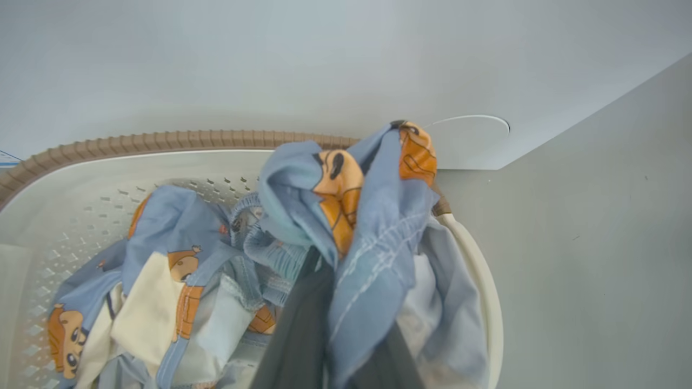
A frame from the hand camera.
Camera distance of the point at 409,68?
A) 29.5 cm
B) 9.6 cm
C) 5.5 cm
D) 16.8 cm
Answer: D
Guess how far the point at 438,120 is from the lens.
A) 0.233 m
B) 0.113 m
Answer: A
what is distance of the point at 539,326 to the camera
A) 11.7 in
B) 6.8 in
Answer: A
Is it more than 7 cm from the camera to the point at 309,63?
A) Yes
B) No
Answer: A
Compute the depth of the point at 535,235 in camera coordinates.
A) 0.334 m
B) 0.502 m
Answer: A
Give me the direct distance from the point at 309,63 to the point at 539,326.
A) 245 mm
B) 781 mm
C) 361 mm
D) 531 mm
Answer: C
